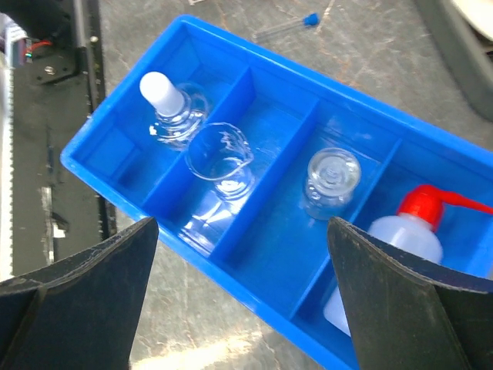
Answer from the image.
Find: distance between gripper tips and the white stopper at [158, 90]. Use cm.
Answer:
approx. 17.5 cm
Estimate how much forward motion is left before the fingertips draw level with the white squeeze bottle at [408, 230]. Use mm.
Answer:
approx. 48 mm
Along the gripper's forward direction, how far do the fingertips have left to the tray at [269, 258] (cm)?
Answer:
approx. 6.0 cm
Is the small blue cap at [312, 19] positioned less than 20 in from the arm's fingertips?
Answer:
yes
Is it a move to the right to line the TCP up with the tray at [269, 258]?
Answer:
yes
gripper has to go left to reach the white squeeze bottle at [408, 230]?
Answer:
no
